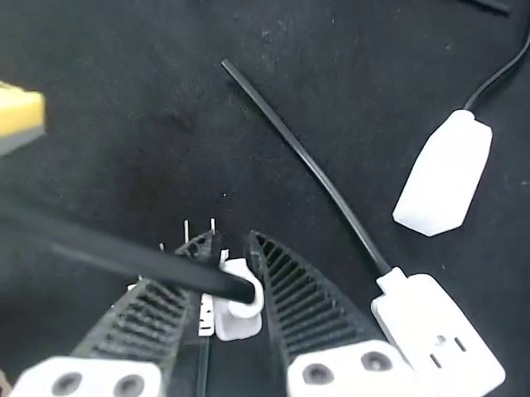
How wide must the gripper open to fit around the corded white block located at x=440, y=186, in centimetres?
=> 2.7 cm
Measure longest side of the corded white block located at x=440, y=186. Answer in centimetres.
=> 5.7 cm
